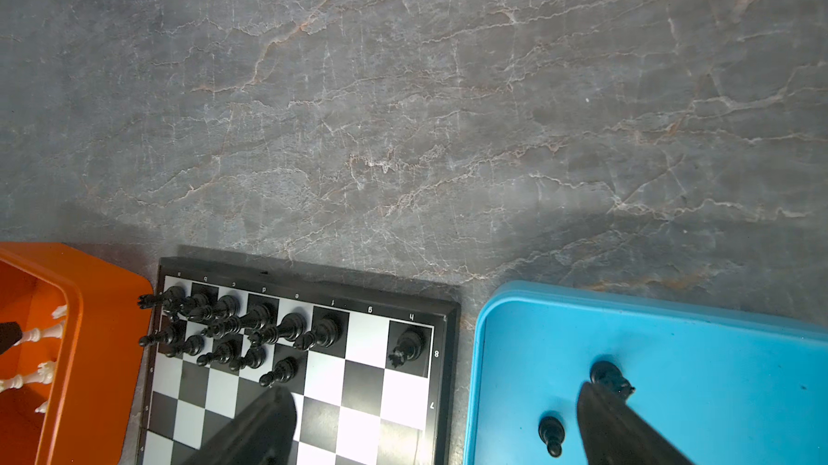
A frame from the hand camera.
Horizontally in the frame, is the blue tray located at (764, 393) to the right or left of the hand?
right
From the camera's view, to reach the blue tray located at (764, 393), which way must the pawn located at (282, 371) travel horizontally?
right
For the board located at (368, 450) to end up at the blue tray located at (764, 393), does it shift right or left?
right
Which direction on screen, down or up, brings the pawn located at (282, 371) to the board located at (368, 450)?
down
